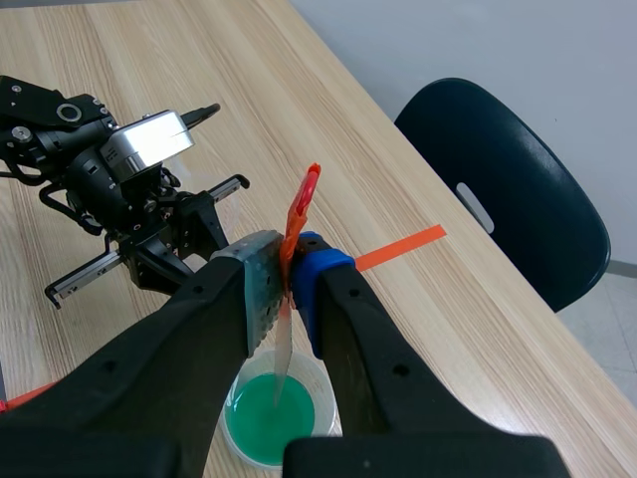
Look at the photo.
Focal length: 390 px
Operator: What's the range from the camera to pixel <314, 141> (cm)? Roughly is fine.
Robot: approx. 61 cm
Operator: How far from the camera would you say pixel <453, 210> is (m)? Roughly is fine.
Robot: approx. 0.59 m
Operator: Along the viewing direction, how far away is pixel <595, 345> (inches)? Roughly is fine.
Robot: approx. 55 in
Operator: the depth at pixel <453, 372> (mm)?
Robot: approx. 449 mm
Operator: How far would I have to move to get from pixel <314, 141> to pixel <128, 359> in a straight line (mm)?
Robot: approx. 576 mm
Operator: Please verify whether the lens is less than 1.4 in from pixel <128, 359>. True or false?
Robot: false
